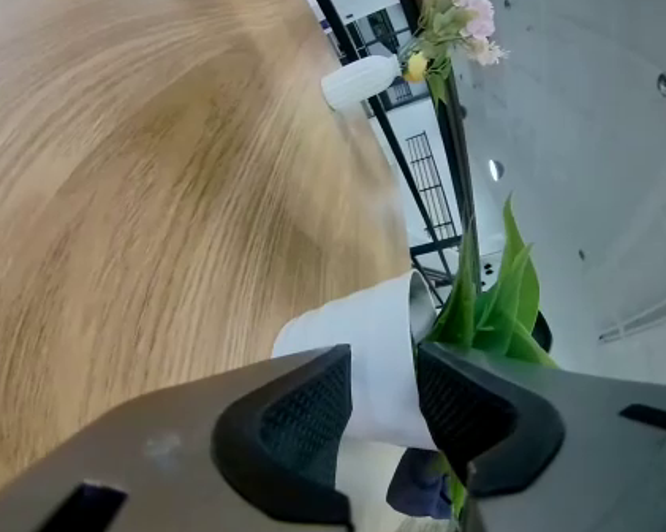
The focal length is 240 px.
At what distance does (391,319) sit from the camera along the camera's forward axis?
0.366ft

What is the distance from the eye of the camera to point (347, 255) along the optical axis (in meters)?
0.288

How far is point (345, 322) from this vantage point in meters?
0.133

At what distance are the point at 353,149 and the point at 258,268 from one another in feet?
1.051

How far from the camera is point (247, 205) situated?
0.163m

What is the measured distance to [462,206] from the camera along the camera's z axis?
0.944m

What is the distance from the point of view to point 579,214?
2738 millimetres

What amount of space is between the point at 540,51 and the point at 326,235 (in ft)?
15.846

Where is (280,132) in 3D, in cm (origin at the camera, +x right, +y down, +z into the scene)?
(-5.4, -12.5, 20.9)

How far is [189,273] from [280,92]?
0.678 ft

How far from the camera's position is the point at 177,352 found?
0.107m

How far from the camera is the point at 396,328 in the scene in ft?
0.353

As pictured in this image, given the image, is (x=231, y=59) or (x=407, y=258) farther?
(x=407, y=258)

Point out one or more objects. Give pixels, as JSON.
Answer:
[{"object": "white pot", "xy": [361, 355]}]

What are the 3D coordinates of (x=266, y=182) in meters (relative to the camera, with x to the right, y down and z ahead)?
(-0.054, -0.065, 0.184)

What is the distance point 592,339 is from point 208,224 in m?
5.670

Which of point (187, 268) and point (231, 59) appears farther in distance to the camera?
point (231, 59)

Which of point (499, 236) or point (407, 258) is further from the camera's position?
point (499, 236)
